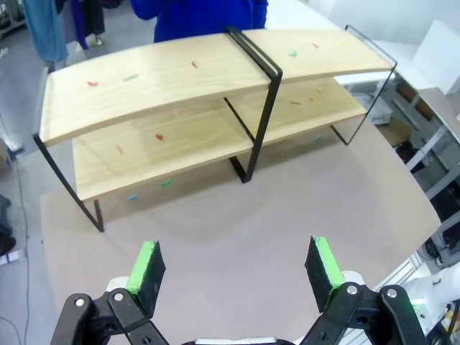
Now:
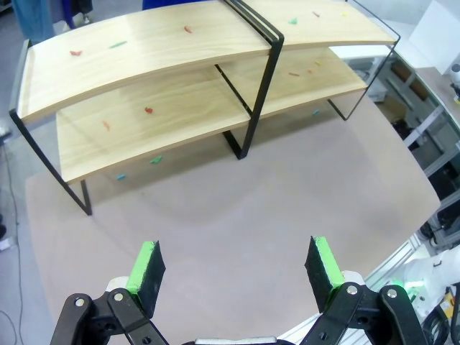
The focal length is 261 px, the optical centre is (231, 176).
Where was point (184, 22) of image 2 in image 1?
[192, 57]
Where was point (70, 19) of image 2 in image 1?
[82, 39]
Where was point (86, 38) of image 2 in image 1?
[102, 69]
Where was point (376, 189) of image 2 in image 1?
[376, 211]
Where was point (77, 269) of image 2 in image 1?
[88, 282]
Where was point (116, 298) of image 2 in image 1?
on the gripper
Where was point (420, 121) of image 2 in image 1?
[425, 141]
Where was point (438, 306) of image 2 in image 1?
[439, 323]
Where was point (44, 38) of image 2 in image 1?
[59, 59]
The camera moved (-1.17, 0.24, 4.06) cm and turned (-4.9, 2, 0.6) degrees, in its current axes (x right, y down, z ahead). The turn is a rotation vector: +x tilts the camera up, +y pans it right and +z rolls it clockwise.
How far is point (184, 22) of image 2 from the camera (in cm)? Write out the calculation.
In image 1: (192, 57)
Lens distortion: too large to triangulate
Estimated depth ≈ 38.7 cm
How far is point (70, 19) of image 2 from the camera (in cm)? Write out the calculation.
In image 1: (82, 39)
Lens distortion: too large to triangulate
Estimated depth ≈ 190.8 cm
